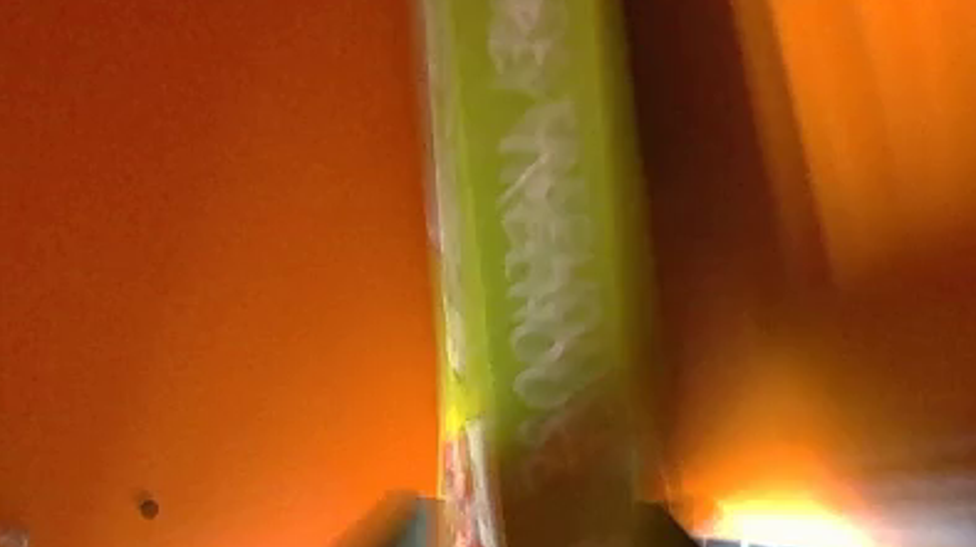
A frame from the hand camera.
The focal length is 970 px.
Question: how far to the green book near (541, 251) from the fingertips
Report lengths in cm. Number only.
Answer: 4.3

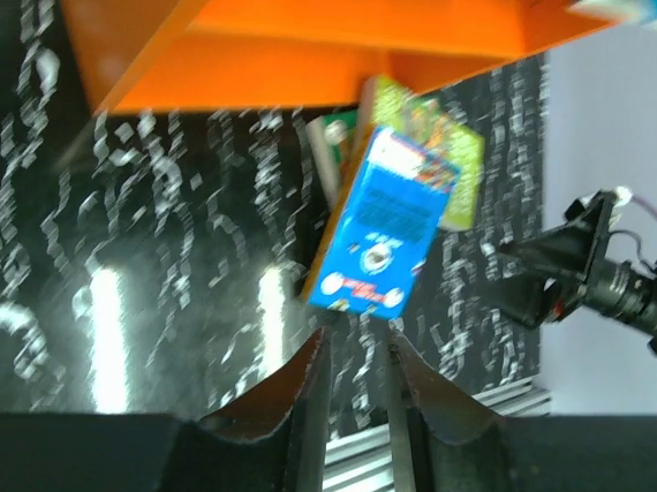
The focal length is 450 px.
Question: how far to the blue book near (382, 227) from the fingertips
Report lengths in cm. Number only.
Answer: 35.8

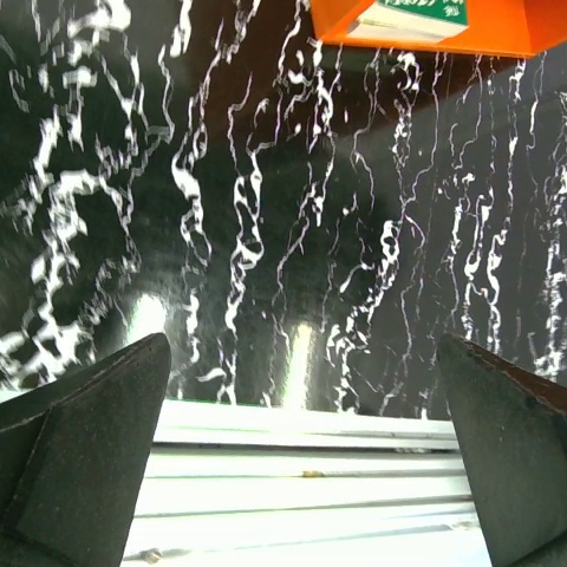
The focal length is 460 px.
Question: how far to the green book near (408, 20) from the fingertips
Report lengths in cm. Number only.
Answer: 40.7

